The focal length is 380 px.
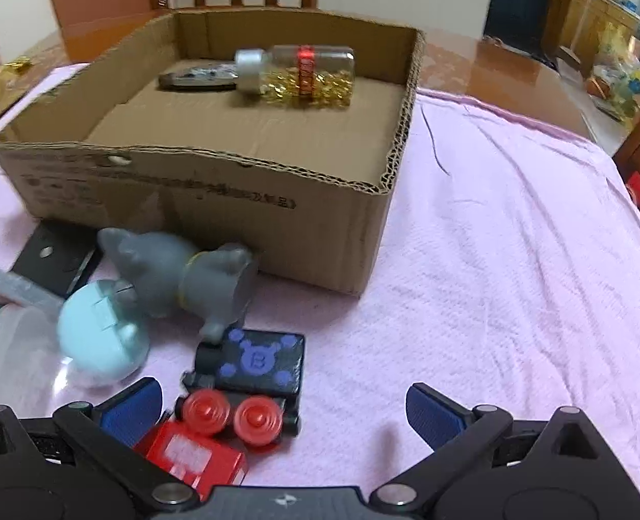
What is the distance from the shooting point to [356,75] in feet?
1.110

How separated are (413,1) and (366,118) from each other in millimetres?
1873

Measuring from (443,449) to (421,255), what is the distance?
0.162 meters

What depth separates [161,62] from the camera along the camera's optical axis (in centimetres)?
32.7

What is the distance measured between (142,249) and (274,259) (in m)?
0.065

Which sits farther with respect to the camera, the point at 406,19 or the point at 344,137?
the point at 406,19

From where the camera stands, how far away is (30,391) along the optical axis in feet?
0.454

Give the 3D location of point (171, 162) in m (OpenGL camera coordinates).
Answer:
(-0.063, 0.043, -0.151)

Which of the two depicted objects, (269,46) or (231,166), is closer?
(231,166)

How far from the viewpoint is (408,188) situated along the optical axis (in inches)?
10.07

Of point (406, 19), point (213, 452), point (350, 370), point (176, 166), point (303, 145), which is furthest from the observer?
point (406, 19)

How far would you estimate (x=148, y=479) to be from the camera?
5.4 centimetres

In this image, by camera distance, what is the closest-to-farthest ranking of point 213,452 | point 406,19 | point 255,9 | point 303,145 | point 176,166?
point 213,452 < point 176,166 < point 303,145 < point 255,9 < point 406,19

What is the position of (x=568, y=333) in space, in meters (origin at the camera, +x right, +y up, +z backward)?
(0.152, -0.040, -0.191)

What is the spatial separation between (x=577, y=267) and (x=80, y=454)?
11.20 inches

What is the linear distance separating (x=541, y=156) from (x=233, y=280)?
29.8cm

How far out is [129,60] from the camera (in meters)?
0.283

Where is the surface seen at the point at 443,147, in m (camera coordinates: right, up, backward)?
(0.101, 0.092, -0.289)

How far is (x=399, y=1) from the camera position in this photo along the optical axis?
5.342 feet

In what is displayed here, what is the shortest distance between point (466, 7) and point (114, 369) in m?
2.149

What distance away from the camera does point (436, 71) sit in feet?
1.277

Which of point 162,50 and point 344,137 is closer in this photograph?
point 344,137

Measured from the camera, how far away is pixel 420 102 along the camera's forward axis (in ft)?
1.088
